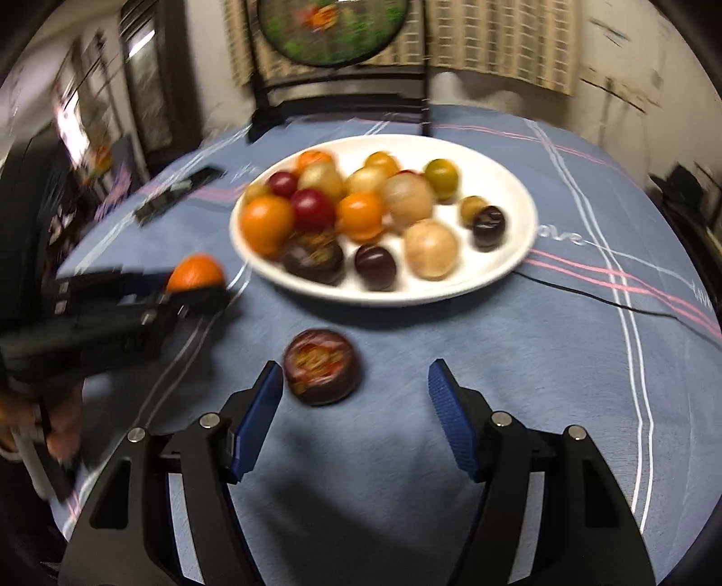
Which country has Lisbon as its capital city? Portugal
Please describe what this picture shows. The picture shows two dark gripper fingers with blue pads before a round, dark brown object on a blue-covered table, with a white dish of assorted round fruit behind it and another dark gripper holding an orange item at the left.
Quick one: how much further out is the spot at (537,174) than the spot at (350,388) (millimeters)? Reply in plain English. Taking the spot at (350,388) as the reference, the spot at (537,174) is farther away by 141 mm.
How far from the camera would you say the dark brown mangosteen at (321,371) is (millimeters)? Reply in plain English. The dark brown mangosteen at (321,371) appears at a camera distance of 129 mm.
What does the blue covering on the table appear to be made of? It appears to be made of fabric.
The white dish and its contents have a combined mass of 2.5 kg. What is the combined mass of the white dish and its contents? The combined mass is 2.5 kg.
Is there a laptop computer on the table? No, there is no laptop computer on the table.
